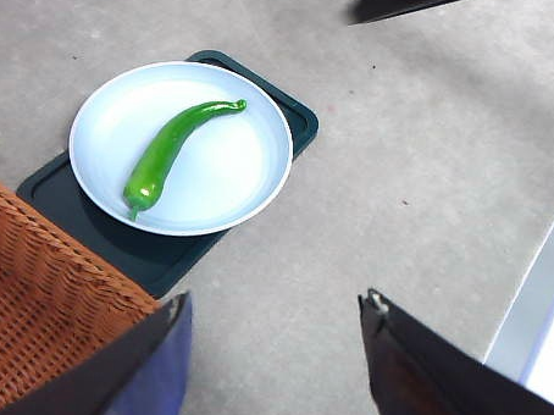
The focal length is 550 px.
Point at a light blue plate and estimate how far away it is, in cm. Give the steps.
Location: (233, 165)
Edges: (70, 148), (291, 148)
Size in the image = 291 − 70 = 221 px
Actual size ≈ 20.1 cm
Depth = focal length × actual size ÷ size in the image = 550 × 20.1 ÷ 221 = 50.0 cm
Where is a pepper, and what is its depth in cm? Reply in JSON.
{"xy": [143, 189], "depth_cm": 47.9}
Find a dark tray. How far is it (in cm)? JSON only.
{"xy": [154, 260], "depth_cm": 46.8}
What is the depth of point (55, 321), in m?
0.42
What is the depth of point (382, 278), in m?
0.49
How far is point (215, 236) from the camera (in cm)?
49.0
